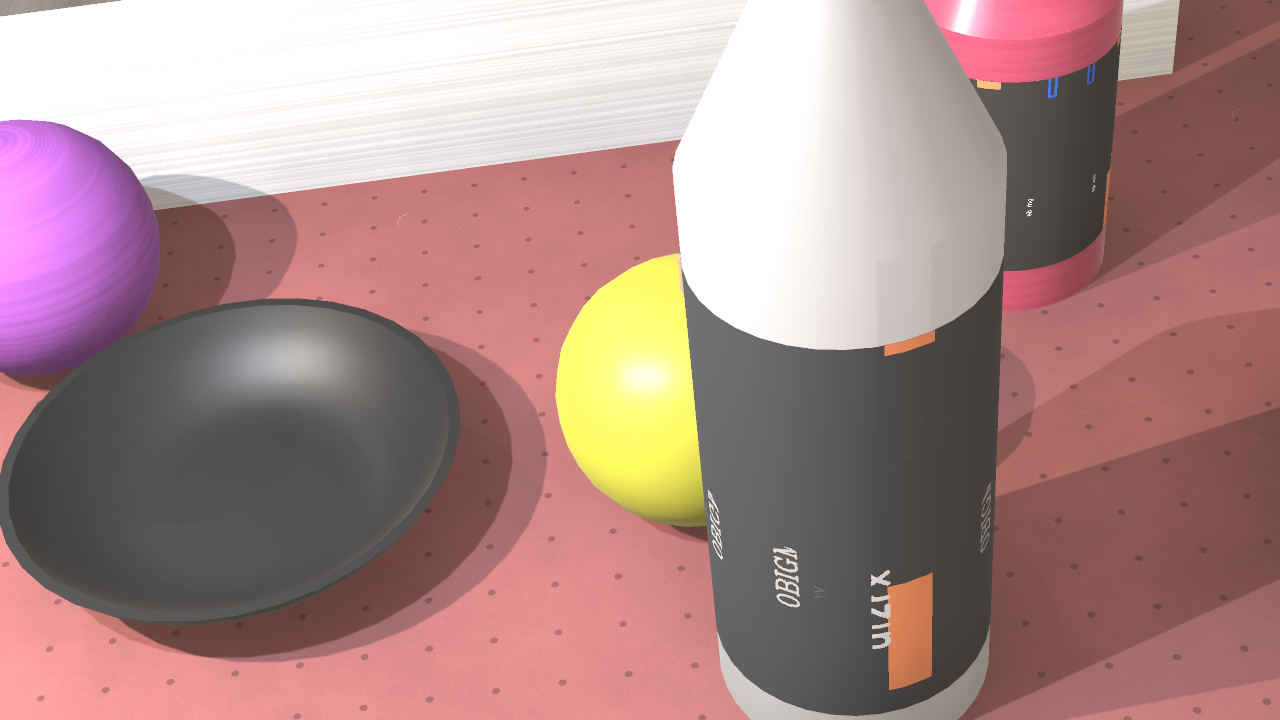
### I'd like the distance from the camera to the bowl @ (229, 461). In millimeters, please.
about 551 millimetres

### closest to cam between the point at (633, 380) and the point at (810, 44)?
the point at (810, 44)

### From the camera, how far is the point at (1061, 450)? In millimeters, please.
about 531 millimetres

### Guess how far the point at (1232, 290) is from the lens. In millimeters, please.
about 573 millimetres

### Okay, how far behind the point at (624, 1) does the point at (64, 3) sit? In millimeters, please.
about 108 millimetres

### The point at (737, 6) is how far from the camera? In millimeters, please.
about 624 millimetres

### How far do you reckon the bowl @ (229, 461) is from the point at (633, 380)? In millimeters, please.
about 134 millimetres

